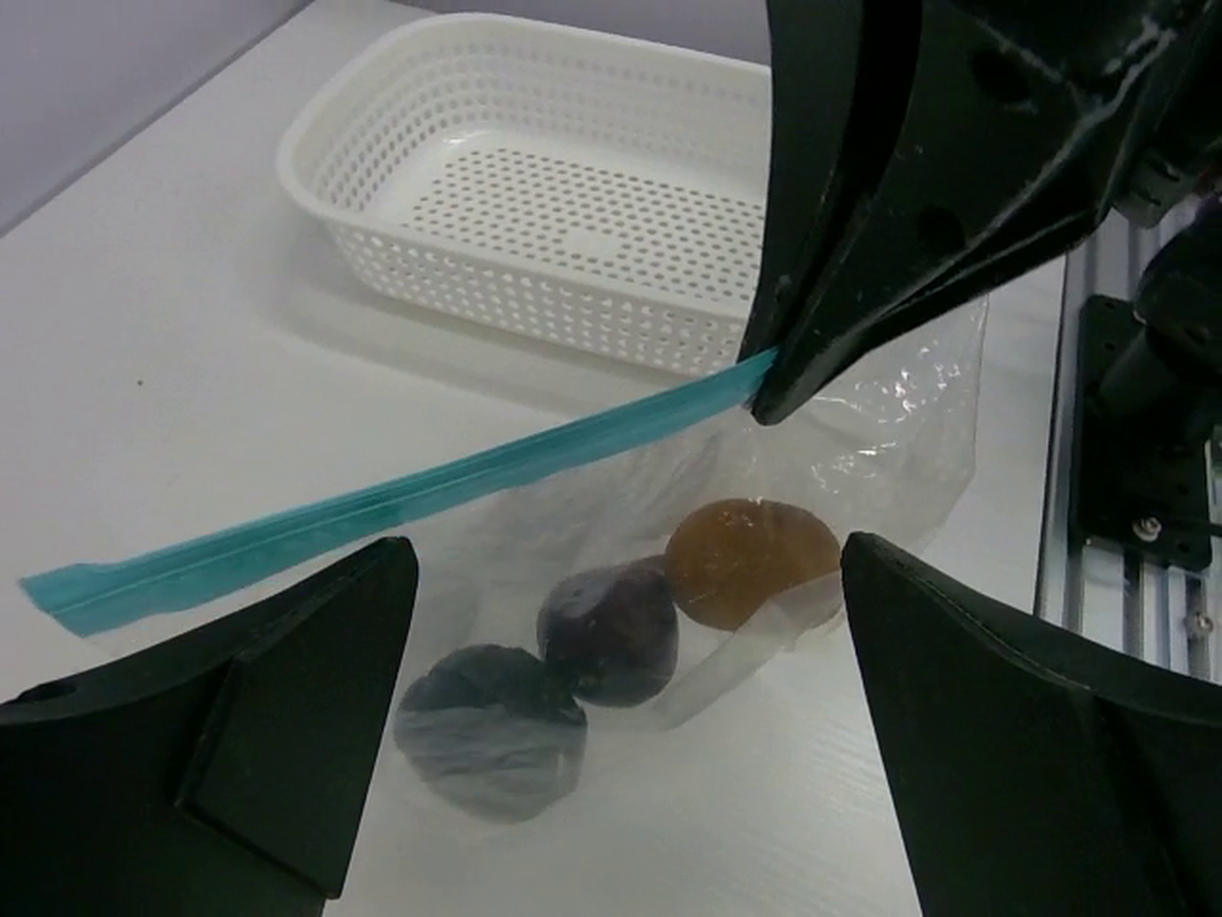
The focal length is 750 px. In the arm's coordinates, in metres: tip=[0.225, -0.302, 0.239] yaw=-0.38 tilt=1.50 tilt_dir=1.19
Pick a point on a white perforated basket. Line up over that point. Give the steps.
White perforated basket: at (537, 211)
Where the gripper would land: (628, 798)
Error right in the image ≈ -0.069 m
Error up in the image ≈ 0.391 m
Image right, in the arm's axes = (cos(yaw), sin(yaw)) = (cos(-0.38), sin(-0.38)) = (0.929, -0.371)
Image up, in the arm's axes = (-sin(yaw), cos(yaw)) = (0.371, 0.929)
Move = error right * image right + error up * image up = -0.069 * (0.929, -0.371) + 0.391 * (0.371, 0.929) = (0.081, 0.389) m
Goal = tip + move = (0.225, -0.302) + (0.081, 0.389) = (0.306, 0.087) m
Length of the move = sqrt(0.081^2 + 0.389^2) = 0.397 m
Already lined up (within 0.02 m)? 0.397 >= 0.02, so no
